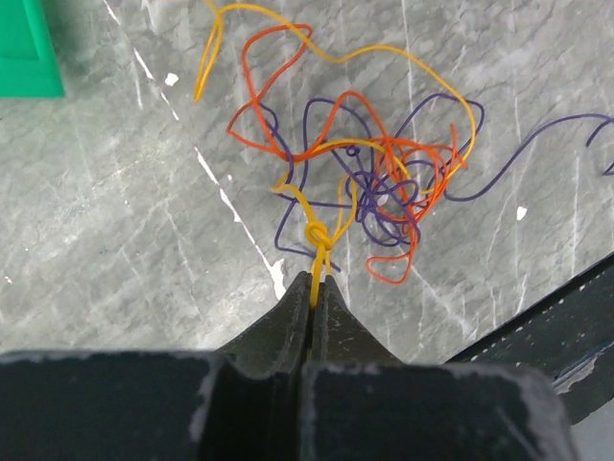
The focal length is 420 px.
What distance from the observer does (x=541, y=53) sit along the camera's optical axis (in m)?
0.26

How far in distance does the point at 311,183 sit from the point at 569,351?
0.25 meters

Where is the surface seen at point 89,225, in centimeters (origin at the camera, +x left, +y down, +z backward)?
(12.1, -0.3, -24.0)

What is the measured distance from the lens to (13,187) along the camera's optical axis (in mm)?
229

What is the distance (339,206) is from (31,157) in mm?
171

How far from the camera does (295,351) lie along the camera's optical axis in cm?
8.1

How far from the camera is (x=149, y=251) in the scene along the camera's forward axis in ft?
0.81

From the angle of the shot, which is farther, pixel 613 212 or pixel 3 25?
pixel 613 212

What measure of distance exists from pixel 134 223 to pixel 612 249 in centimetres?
34.5

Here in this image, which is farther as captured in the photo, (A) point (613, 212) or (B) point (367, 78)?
(A) point (613, 212)

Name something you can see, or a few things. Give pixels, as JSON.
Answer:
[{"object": "knotted yellow cable", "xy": [317, 235]}]

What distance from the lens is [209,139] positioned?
0.24 metres

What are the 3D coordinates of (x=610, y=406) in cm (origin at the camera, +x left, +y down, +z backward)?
(-26.4, 15.3, -33.7)

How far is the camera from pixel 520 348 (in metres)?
0.31

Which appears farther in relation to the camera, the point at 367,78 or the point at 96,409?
the point at 367,78

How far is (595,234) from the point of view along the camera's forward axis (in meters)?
0.30

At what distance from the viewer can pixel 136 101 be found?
0.756 ft

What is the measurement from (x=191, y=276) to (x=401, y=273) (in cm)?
13.7
